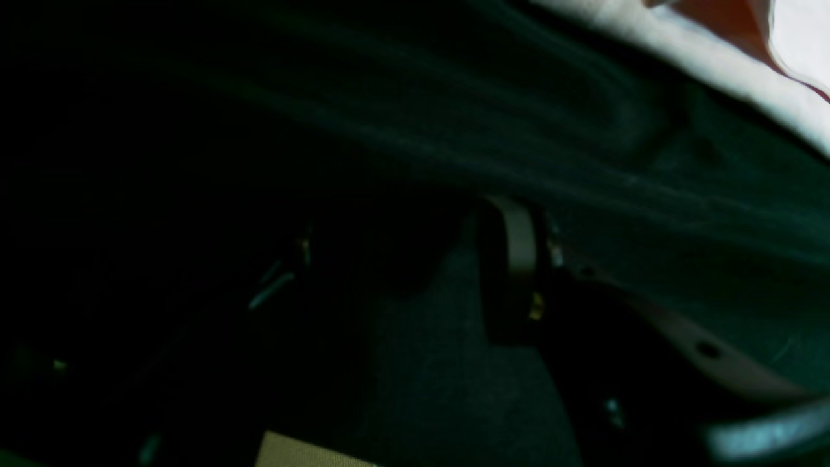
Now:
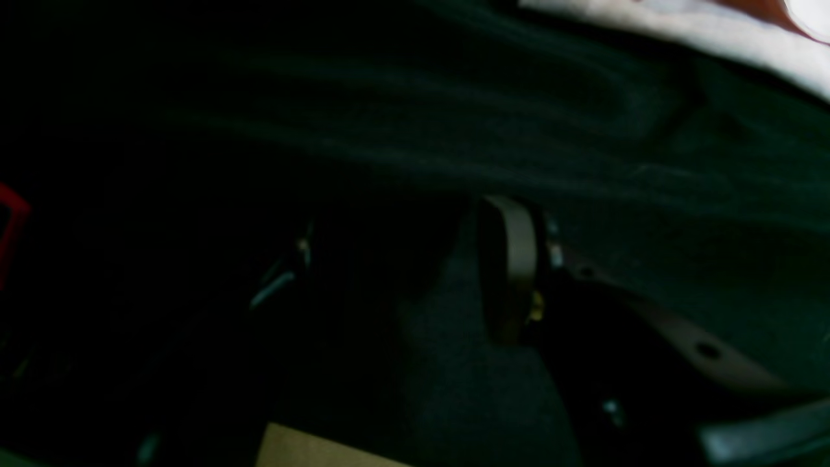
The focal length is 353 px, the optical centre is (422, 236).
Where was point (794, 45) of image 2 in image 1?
[776, 81]
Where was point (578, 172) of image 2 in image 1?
[569, 178]
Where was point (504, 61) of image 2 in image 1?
[508, 55]
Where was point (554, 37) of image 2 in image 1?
[560, 39]
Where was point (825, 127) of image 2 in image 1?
[789, 162]
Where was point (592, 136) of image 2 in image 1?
[586, 144]
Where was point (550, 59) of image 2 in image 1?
[554, 61]
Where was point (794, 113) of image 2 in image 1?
[765, 145]
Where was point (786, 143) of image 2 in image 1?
[755, 173]
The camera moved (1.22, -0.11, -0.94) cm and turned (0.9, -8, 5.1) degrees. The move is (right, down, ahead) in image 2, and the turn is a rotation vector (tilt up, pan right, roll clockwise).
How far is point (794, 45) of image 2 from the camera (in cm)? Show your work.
In image 1: (776, 81)
Lens distortion: too large to triangulate
Depth by eye ~ 12.3 cm
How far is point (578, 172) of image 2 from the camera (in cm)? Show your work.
In image 1: (569, 178)
Lens distortion: small
Without the rotation = (569, 178) rotated by (-0.9, 8, -5.1) degrees = (624, 164)
Parallax in x = 624 - 578 = 46 px
Pixels from centre = 624 - 422 = 202 px
Depth = (focal length * move right - pixels from centre * move ahead) / parallax = (353 * 1.22 - 202 * (-0.94)) / 46 = (430.66 - (-189.88)) / 46 = 620.54 / 46 = 13.5 cm
